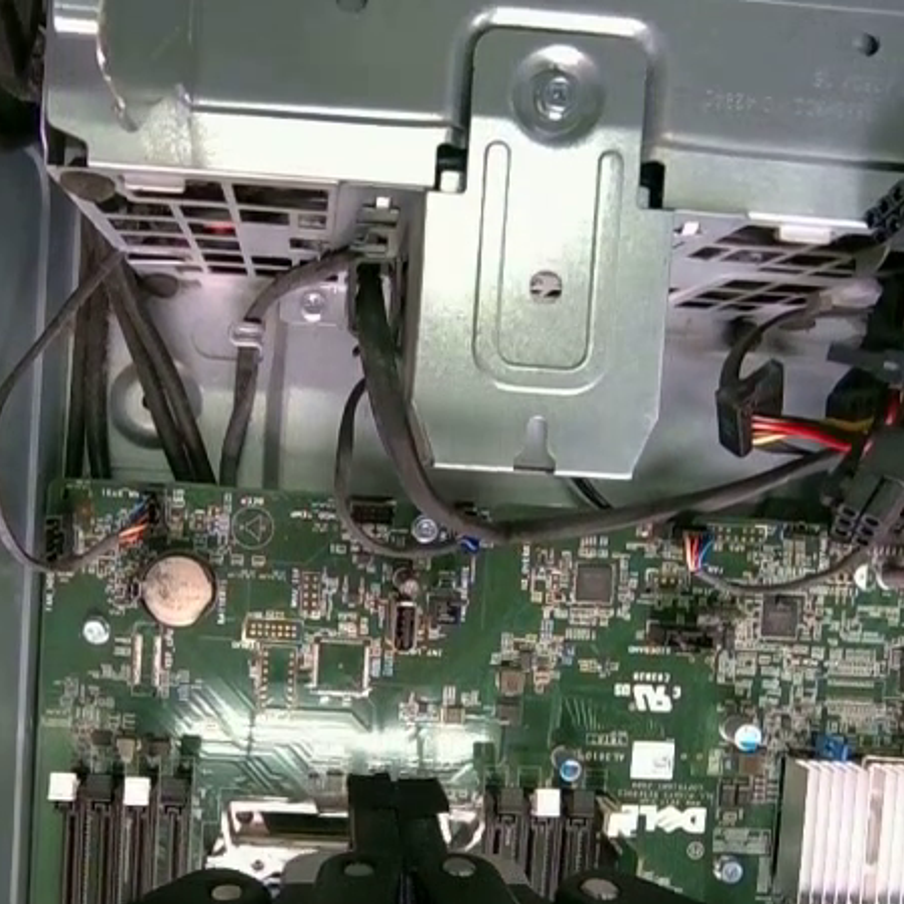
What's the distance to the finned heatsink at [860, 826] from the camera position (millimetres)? 234 millimetres.
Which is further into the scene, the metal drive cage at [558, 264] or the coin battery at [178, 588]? The coin battery.
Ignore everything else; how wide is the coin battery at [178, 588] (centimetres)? 2.1 centimetres.
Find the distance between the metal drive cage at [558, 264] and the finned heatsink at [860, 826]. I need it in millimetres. 200 millimetres.
